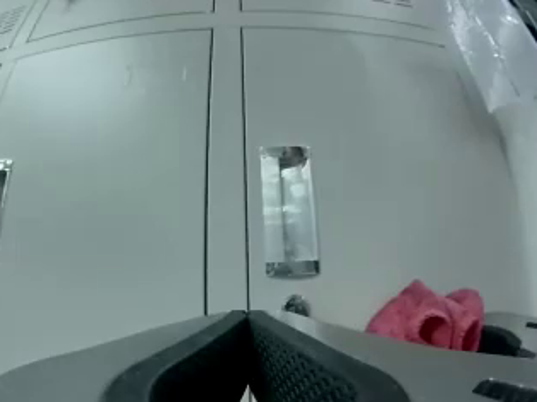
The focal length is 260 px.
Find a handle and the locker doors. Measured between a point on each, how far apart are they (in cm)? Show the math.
Handle: pixel (285, 206), depth ≈ 20.0 cm
Locker doors: pixel (115, 196), depth ≈ 20.3 cm
Difference in the image plane ≈ 14.0 cm
Depth difference = 20.3 - 20.0 = 0.3 cm
Total distance = √(difference in the image plane² + depth difference²) = √(14.0² + 0.3²) = 14.0 cm
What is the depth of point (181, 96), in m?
0.231
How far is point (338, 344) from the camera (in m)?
0.075
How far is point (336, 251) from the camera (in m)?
0.190
